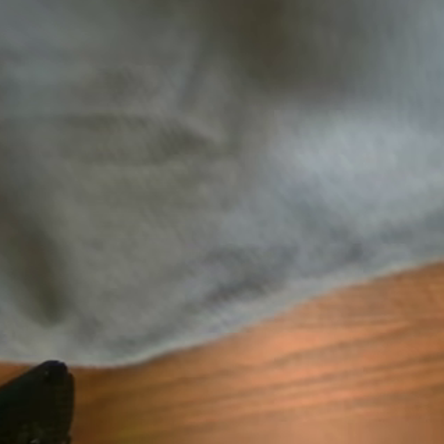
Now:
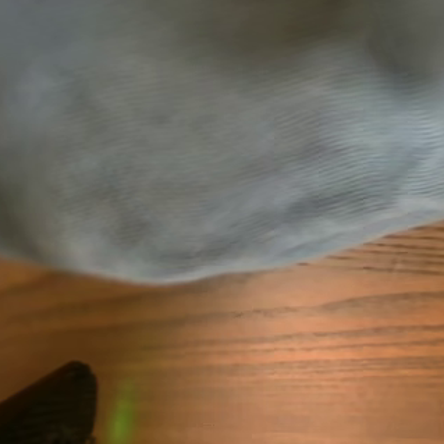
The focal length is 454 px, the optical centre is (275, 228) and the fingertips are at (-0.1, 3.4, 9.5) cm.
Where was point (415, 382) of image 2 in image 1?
[372, 419]
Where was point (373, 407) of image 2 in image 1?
out of view
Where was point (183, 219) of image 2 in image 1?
[126, 316]
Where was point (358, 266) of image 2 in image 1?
[293, 325]
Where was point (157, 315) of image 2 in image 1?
[132, 387]
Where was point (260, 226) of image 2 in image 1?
[187, 313]
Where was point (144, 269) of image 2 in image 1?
[101, 356]
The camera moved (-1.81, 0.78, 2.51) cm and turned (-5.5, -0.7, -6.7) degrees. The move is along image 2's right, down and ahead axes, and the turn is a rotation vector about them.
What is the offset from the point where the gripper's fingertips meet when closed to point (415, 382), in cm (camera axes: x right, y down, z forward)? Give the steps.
In image 1: (372, 419)
Lens distortion: small
Corrected for the turn = (372, 419) rotated by (5.5, 0.7, 6.7) degrees = (355, 380)
Disparity in x = 355 − 415 = -60 px
Pixels from centre = 355 − 275 = 80 px
Depth = (focal length × move right − pixels from centre × move ahead) ÷ disparity = (454 × (-1.81) − 80 × 2.51) ÷ (-60) = (-821.74 − 200.8) ÷ (-60) = -1022.54 ÷ (-60) = 17.0 cm
Right of the camera = (x − centre x) × depth ÷ focal length = (415 − 275) × 17.0 ÷ 454 = 5.2 cm
Down from the camera = (y − centre y) × depth ÷ focal length = (382 − 228) × 17.0 ÷ 454 = 5.8 cm
From the fingertips = (right, down, depth) − fingertips = (5.2, 5.8, 17.0) − (-0.1, 3.4, 9.5) = (5.3, 2.4, 7.5) cm
Between the fingers? no
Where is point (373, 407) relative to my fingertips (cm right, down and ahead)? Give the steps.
In image 1: out of view, so can't triangulate
Depth by eye ≈ 18.6 cm
Right of the camera = (x − centre x) × depth ÷ focal length = (373 − 275) × 18.6 ÷ 454 = 4.0 cm
Down from the camera = (y − centre y) × depth ÷ focal length = (407 − 228) × 18.6 ÷ 454 = 7.3 cm
From the fingertips = (right, down, depth) − fingertips = (4.0, 7.3, 18.6) − (-0.1, 3.4, 9.5) = (4.1, 3.9, 9.1) cm
Between the fingers? no
